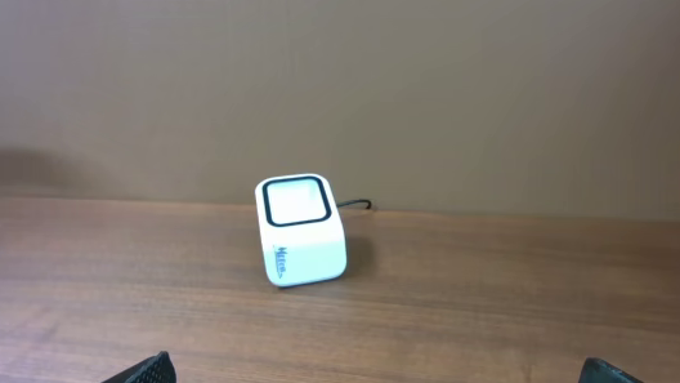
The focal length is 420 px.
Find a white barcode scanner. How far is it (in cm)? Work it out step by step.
Position in the image: (300, 225)
Edge pixels: (260, 235), (340, 222)
Span in pixels = sqrt((340 - 260)**2 + (235 - 222)**2) = 81 px
Real span ~ 8.7 cm
Distance from the camera = focal length * real span / span in pixels = 420 * 8.7 / 81 = 45.1 cm
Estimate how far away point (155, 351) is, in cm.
37.2
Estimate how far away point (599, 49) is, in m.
0.504
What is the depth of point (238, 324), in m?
0.406
